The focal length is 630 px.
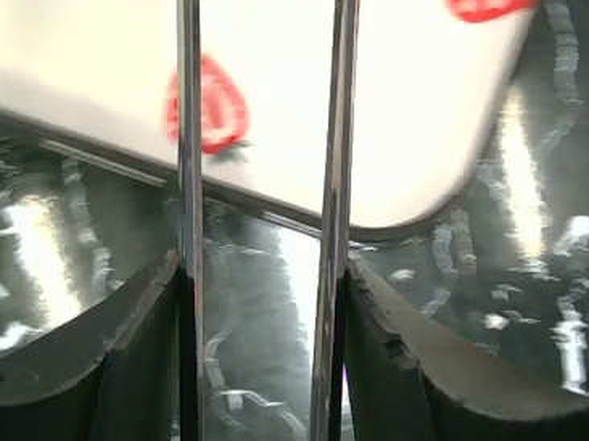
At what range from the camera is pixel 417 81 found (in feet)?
0.81

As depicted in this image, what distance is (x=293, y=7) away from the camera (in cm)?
23.8

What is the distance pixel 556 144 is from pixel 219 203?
146mm

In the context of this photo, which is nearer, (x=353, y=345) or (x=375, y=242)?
(x=353, y=345)

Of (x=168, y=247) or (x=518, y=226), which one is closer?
(x=168, y=247)

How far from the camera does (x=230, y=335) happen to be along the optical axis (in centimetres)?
26.2

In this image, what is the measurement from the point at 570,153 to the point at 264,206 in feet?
0.45

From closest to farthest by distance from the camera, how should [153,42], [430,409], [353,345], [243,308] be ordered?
[430,409], [353,345], [153,42], [243,308]

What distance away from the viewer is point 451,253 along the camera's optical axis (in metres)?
0.27

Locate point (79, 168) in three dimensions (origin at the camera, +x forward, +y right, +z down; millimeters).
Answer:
(240, -83, -20)

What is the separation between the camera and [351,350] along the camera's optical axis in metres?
0.13

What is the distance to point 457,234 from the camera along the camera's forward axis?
0.886ft

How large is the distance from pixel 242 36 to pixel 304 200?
67 mm

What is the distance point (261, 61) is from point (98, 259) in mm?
101

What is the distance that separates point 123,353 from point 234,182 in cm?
15.6

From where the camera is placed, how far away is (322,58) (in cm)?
24.3

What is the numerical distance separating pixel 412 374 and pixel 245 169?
0.17 metres

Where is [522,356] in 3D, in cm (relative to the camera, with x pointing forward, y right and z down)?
(28.6, 10.2, 6.1)

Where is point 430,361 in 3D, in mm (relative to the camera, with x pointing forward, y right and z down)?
(87, 18, 19)

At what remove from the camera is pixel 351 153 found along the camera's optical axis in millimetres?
248

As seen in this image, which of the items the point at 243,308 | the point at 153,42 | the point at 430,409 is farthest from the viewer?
the point at 243,308

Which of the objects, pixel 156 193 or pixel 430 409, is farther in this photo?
pixel 156 193

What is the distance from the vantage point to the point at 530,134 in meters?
0.27
